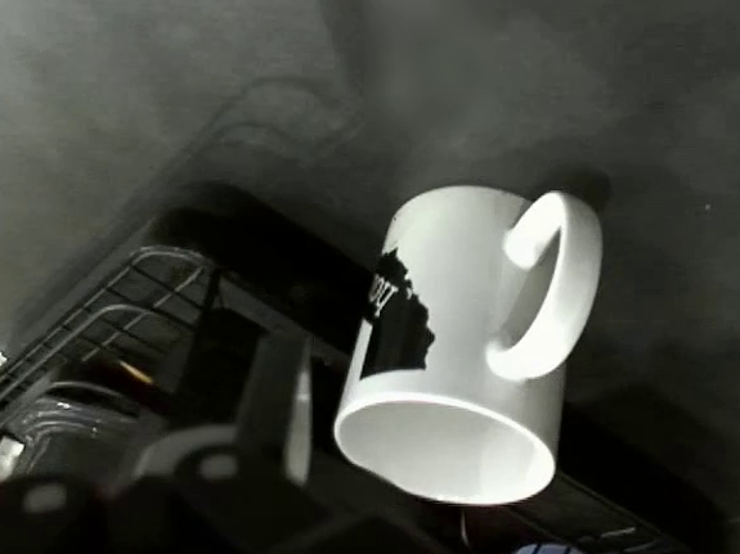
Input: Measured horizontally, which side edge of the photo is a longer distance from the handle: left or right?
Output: left
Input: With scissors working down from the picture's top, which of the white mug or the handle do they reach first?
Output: the handle
